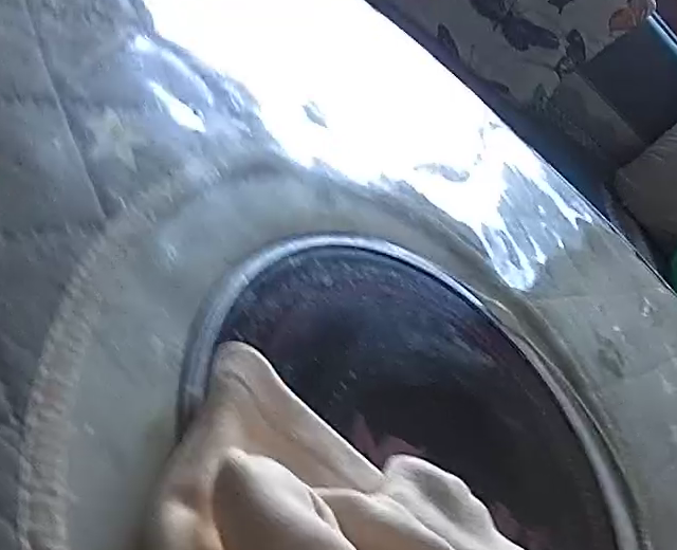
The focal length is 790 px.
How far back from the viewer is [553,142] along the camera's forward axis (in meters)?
1.779

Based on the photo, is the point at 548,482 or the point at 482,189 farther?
the point at 482,189

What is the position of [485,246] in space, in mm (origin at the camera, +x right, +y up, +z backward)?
(77, 16, -412)

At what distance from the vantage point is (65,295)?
0.699 ft

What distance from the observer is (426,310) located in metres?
0.340

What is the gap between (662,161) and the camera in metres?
1.873

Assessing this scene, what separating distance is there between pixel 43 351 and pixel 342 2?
35.6 centimetres

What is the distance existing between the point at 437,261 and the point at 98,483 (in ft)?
0.719

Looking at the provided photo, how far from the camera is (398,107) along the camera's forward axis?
441 mm

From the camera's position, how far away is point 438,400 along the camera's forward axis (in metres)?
0.310

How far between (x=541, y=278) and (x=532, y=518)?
0.549 ft

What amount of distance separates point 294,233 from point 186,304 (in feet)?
0.238

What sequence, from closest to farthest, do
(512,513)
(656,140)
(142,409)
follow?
(142,409), (512,513), (656,140)

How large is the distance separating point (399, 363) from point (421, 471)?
0.072m

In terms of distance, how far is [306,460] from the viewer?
21.6cm

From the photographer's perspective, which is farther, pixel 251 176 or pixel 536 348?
pixel 536 348

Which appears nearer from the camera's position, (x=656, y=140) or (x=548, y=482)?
(x=548, y=482)

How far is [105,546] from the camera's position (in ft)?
0.582

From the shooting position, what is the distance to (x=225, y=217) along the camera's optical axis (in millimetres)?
283

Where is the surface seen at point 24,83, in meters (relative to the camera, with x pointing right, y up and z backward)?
(-0.106, 0.070, -0.252)

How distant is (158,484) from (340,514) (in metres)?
0.050

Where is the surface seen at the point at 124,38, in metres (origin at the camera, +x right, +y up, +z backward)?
(-0.085, 0.100, -0.306)

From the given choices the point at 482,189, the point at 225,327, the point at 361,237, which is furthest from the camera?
the point at 482,189
